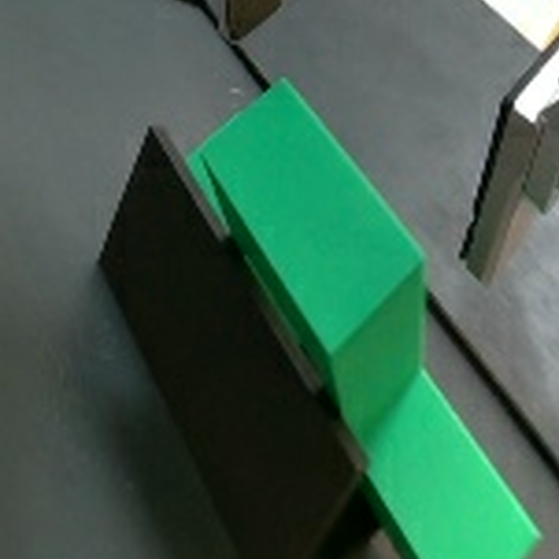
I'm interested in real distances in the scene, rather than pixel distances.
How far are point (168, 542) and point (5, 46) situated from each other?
0.712ft

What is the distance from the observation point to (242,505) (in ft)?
0.59

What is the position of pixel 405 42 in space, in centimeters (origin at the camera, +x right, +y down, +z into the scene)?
(10.8, -15.3, 48.4)

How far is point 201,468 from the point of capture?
19.3 centimetres

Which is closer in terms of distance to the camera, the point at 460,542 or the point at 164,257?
the point at 460,542

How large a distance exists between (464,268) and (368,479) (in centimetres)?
24.1

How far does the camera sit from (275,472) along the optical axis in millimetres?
172

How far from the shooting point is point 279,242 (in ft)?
0.48

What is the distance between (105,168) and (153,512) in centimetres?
14.2

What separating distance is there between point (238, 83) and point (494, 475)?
35.2cm

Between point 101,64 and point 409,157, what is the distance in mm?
226

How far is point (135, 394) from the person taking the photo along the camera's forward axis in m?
0.20

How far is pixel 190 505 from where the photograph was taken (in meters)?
0.18

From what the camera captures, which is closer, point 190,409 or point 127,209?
point 190,409

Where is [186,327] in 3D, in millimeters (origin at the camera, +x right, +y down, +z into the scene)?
(-30, 12, 197)

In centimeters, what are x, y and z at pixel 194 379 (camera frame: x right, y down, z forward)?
(-2.8, 2.4, 19.5)

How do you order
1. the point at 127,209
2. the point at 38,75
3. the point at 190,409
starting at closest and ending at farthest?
the point at 190,409 → the point at 127,209 → the point at 38,75

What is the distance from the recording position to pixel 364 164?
44.0cm

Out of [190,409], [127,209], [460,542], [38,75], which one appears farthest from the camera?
[38,75]

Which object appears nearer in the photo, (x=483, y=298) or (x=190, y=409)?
(x=190, y=409)

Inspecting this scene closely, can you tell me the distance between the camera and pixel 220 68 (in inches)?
18.16

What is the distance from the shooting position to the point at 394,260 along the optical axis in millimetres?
139

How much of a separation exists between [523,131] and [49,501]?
136 mm
